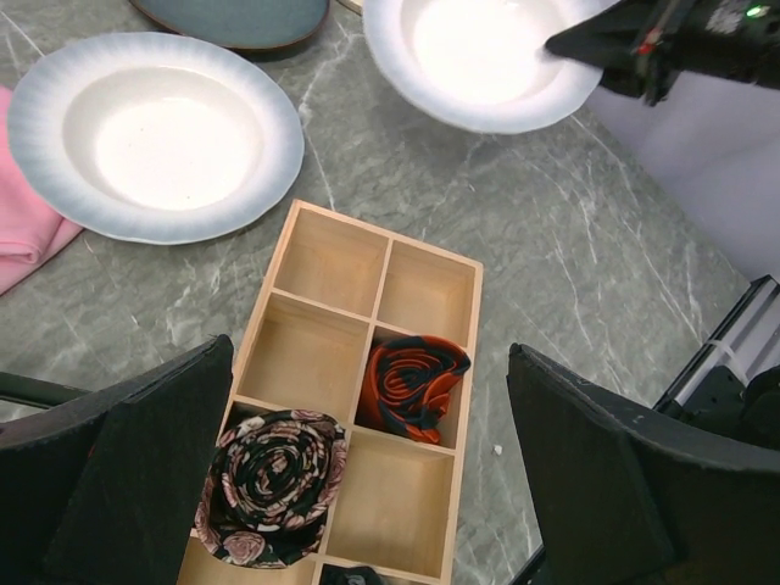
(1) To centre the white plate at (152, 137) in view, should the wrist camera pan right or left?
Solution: left
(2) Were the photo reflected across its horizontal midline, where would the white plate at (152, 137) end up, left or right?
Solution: left
